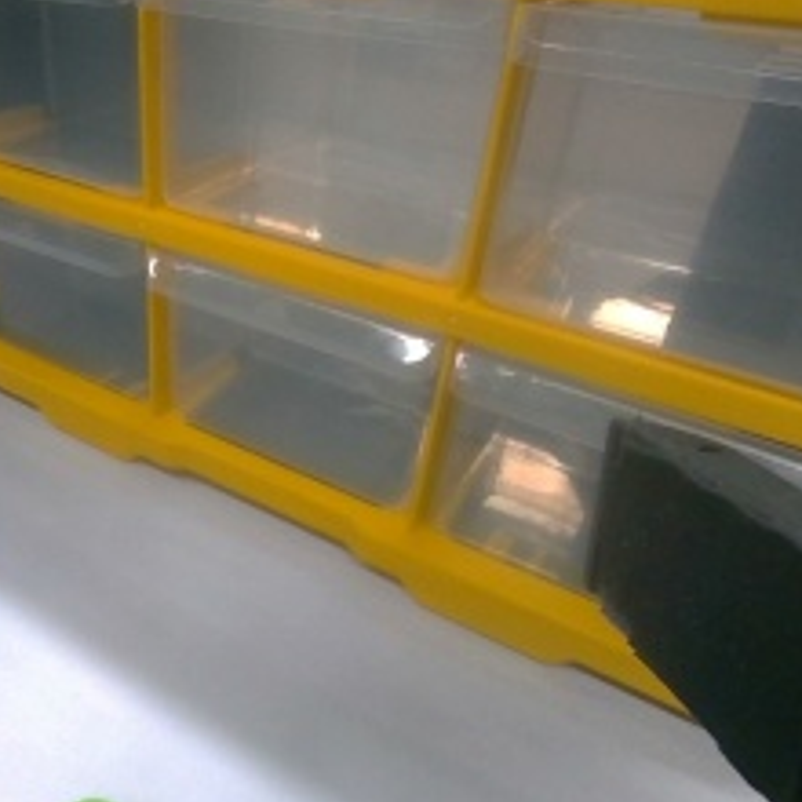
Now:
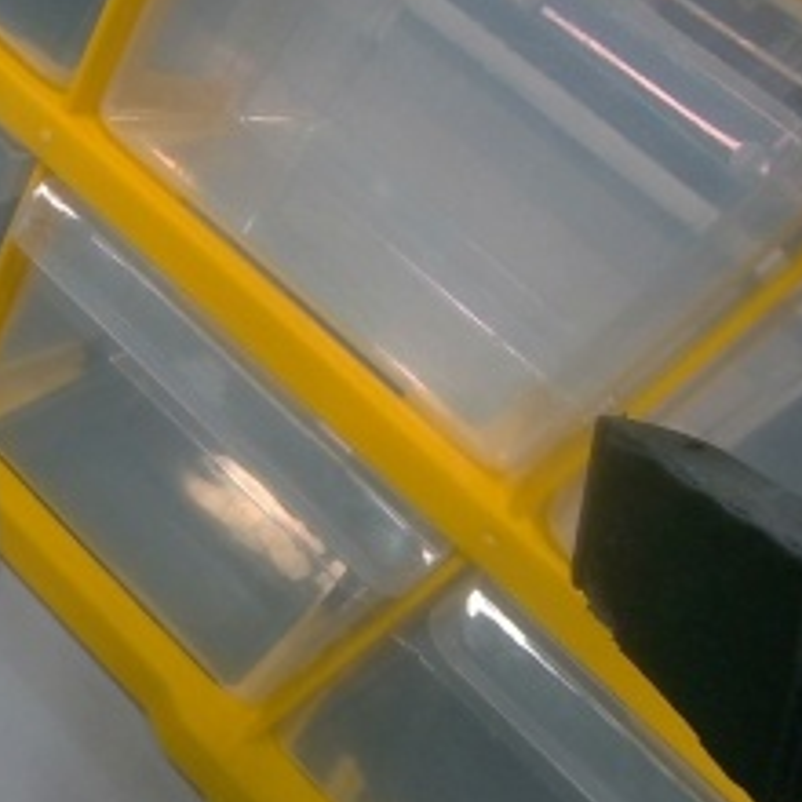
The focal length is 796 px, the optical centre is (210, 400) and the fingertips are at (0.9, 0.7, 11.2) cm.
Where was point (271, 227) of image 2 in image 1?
[279, 214]
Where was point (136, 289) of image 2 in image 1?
[219, 284]
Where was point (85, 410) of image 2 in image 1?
[251, 387]
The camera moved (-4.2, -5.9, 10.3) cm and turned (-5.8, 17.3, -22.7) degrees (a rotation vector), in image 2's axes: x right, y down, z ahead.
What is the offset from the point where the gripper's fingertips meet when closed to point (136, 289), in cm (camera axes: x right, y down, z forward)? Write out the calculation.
In image 1: (219, 284)
Lens distortion: small
Corrected for the turn = (219, 284) rotated by (5.8, -17.3, 22.7) degrees = (40, 161)
Disparity in y = 161 − 289 = -128 px
Pixels from centre = 161 − 400 = -239 px
Depth = (focal length × move down − pixels from centre × move ahead) / disparity = (796 × (-5.9) − (-239) × 10.3) / (-128) = (-4696.4 − (-2461.7)) / (-128) = -2234.7 / (-128) = 17.5 cm
Right of the camera = (x − centre x) × depth / focal length = (136 − 210) × 17.5 / 796 = -1.6 cm
Down from the camera = (y − centre y) × depth / focal length = (289 − 400) × 17.5 / 796 = -2.4 cm
Offset = (right, down, depth) − fingertips = (-1.6, -2.4, 17.5) − (0.9, 0.7, 11.2) = (-2.5, -3.1, 6.3) cm
Between the fingers? no
